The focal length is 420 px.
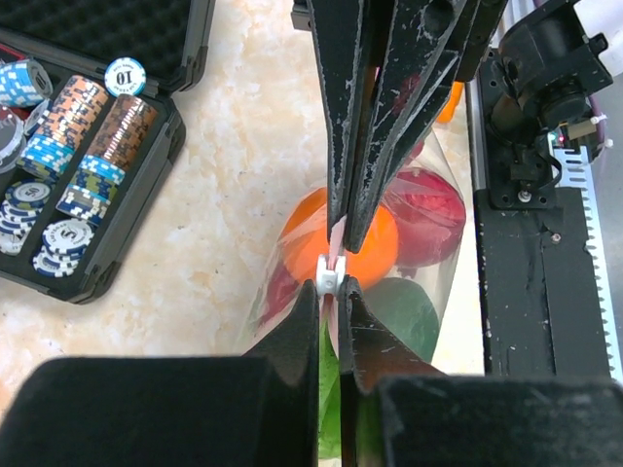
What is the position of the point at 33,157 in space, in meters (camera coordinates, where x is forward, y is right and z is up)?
(0.378, -0.243, 0.067)

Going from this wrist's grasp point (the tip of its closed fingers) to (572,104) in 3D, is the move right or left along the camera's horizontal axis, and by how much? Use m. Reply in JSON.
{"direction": "right", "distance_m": 0.208}

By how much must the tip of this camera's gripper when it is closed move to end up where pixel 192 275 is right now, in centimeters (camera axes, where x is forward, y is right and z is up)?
(27.0, -12.4, -2.2)

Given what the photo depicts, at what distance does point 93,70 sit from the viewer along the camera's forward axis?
42.3cm

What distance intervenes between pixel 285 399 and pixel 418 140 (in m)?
0.140

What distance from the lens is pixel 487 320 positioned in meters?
0.403

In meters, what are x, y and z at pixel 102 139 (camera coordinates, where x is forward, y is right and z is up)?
(0.385, -0.187, 0.084)

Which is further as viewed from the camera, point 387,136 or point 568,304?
point 568,304

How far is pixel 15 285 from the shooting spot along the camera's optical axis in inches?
16.46

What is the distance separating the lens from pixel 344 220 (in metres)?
0.145

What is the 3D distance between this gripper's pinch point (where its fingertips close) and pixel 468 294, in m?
0.305

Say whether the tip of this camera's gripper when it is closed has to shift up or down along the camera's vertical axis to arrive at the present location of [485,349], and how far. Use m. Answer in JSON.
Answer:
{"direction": "down", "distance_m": 0.094}

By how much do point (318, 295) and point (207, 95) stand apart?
403 millimetres

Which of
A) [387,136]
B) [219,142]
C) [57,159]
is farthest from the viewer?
[219,142]

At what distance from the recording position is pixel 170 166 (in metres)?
0.441

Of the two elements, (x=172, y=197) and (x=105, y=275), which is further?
(x=172, y=197)

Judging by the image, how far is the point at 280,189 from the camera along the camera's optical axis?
1.456ft

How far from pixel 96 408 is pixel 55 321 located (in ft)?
1.453

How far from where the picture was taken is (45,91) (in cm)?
41.3

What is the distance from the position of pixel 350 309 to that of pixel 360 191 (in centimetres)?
4.3

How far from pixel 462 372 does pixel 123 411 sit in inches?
1.06

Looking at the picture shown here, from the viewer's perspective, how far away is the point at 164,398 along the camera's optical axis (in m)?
0.033

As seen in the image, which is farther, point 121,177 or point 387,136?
point 121,177

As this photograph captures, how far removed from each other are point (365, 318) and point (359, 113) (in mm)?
61

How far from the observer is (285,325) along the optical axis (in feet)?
0.332

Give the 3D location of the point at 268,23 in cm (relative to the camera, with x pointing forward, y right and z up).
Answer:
(50.3, -5.1, 25.0)

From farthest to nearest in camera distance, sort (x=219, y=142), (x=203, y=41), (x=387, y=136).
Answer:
(x=219, y=142) > (x=203, y=41) > (x=387, y=136)
